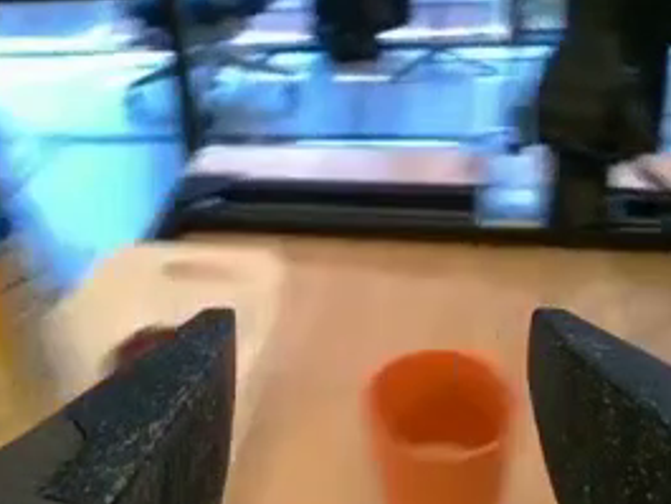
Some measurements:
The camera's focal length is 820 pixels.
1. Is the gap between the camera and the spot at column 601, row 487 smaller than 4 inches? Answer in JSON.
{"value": true}
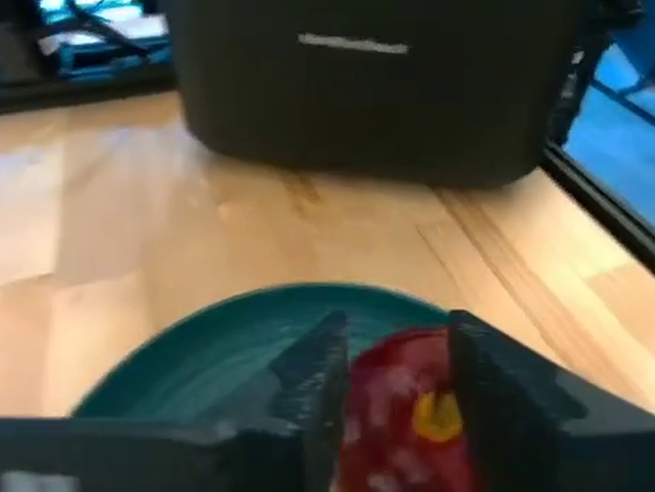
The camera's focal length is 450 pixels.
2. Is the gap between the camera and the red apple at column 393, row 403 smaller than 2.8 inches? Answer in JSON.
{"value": false}
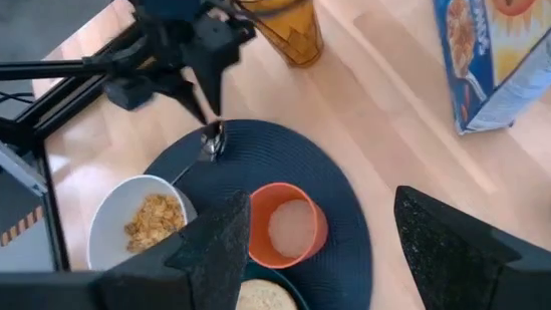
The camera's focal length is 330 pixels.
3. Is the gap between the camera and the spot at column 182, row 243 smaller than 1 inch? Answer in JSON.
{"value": false}
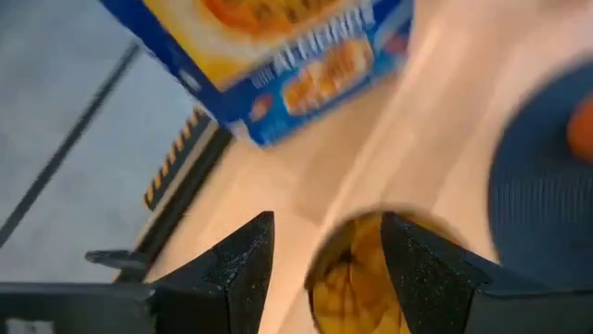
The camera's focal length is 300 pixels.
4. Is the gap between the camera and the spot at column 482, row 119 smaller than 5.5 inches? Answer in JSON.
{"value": false}
